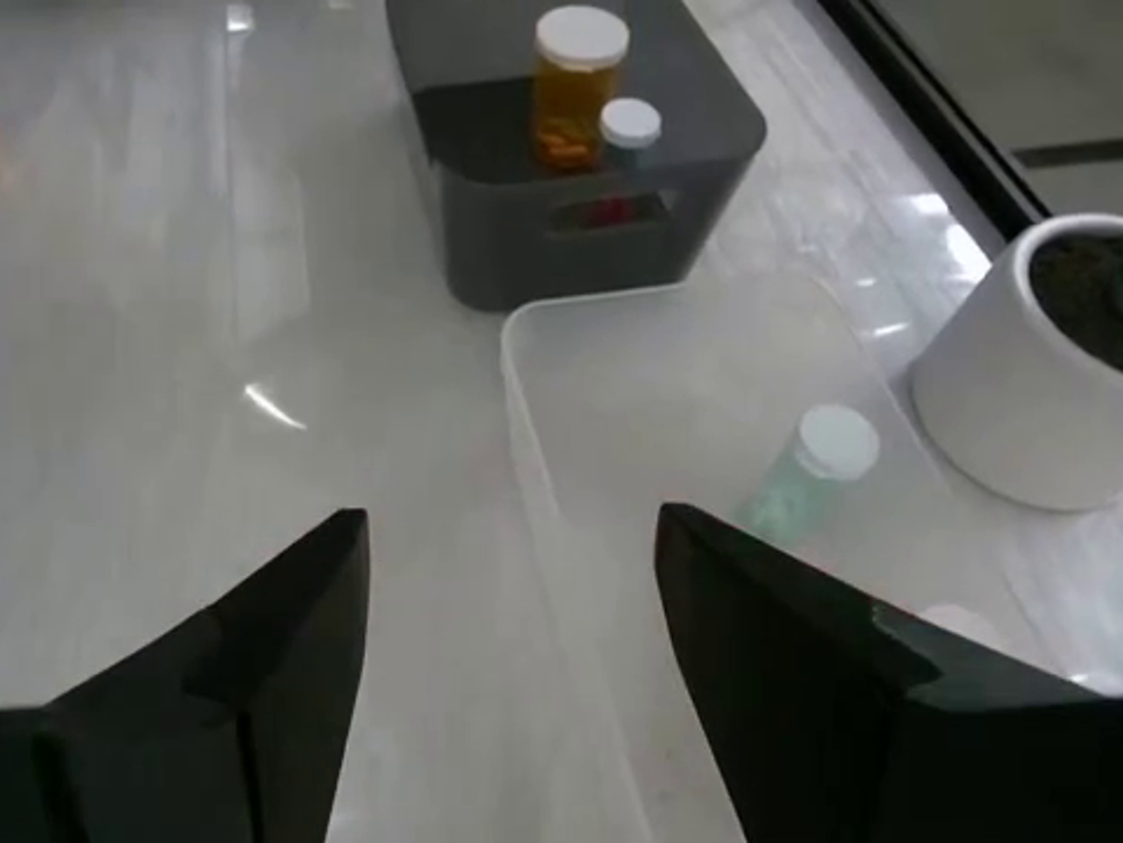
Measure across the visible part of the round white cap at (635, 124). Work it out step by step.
True size ≈ 2.6 cm
Edges: (600, 124), (660, 124)
Apparent size = 660 - 600 = 60 px
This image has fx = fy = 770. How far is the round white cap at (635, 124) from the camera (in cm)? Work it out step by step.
Depth = focal length × true size / apparent size = 770 × 2.6 / 60 = 33.4 cm
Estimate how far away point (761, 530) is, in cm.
29.6
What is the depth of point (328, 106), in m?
0.44
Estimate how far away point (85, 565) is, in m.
0.28
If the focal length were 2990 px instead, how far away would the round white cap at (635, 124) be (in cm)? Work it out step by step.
Depth = focal length × true size / apparent size = 2990 × 2.6 / 60 = 129.6 cm
